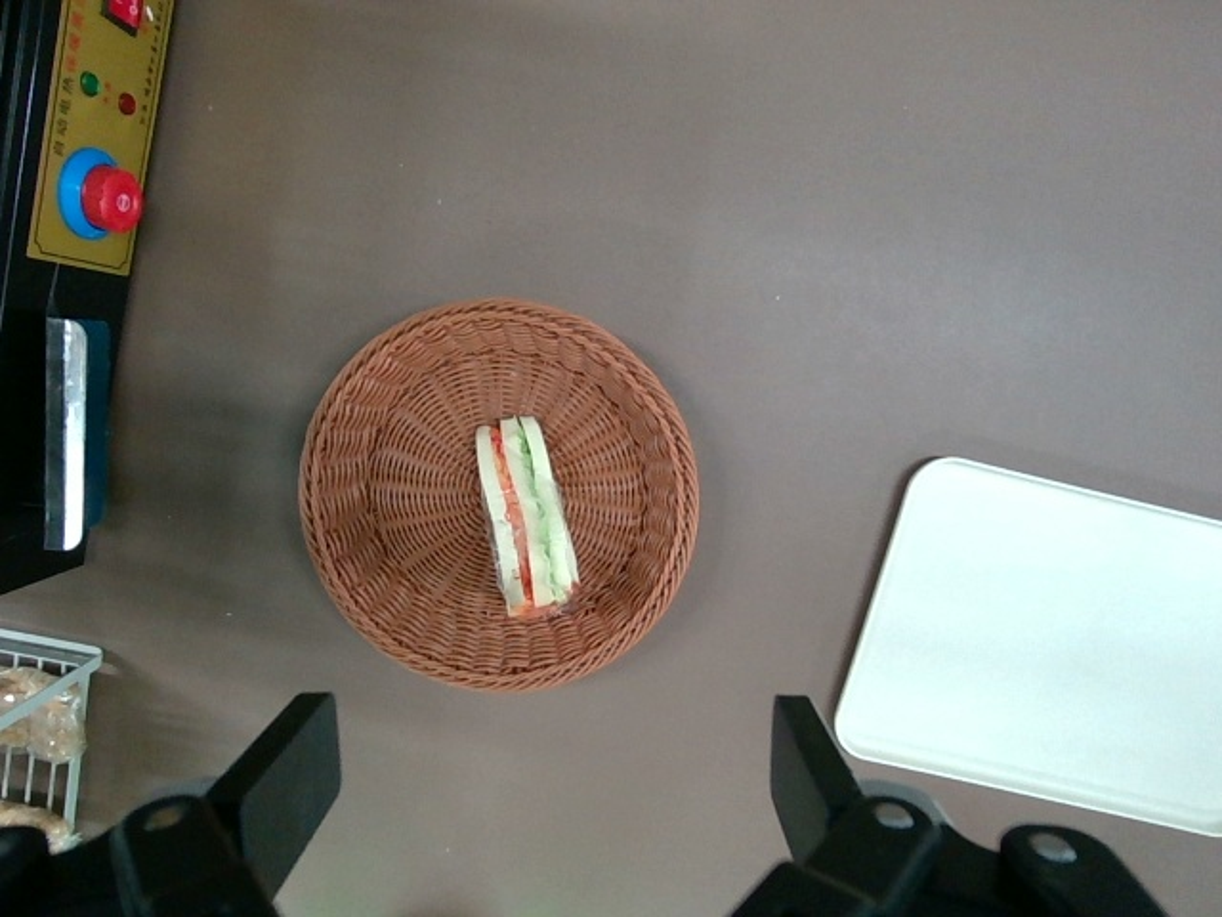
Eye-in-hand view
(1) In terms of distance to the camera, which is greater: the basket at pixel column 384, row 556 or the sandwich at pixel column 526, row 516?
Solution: the basket
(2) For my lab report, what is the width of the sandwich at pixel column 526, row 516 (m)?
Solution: 0.051m
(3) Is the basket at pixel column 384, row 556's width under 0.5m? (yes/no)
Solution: yes
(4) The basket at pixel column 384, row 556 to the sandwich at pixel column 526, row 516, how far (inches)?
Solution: 6.1in
